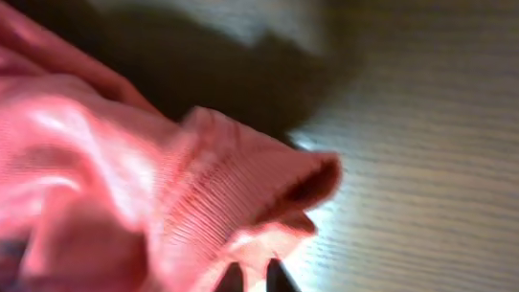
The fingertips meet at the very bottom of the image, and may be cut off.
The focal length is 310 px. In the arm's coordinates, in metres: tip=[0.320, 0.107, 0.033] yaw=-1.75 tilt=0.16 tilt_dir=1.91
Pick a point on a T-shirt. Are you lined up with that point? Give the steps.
T-shirt: pixel (94, 172)
Spot straight below the gripper: (268, 199)
Gap right in the image: about -0.064 m
Gap up in the image: about 0.019 m
Image right, in the arm's axes = (cos(yaw), sin(yaw)) = (cos(-1.75), sin(-1.75)) = (-0.178, -0.984)
Image up, in the arm's axes = (-sin(yaw), cos(yaw)) = (0.984, -0.178)
Move = gap right * image right + gap up * image up = -0.064 * (-0.178, -0.984) + 0.019 * (0.984, -0.178) = (0.030, 0.060) m
New position = tip + move = (0.320, 0.107) + (0.030, 0.060) = (0.350, 0.167) m
Length of the move = sqrt(0.030^2 + 0.060^2) = 0.067 m
Lined up (within 0.02 m)? 0.067 >= 0.02, so no
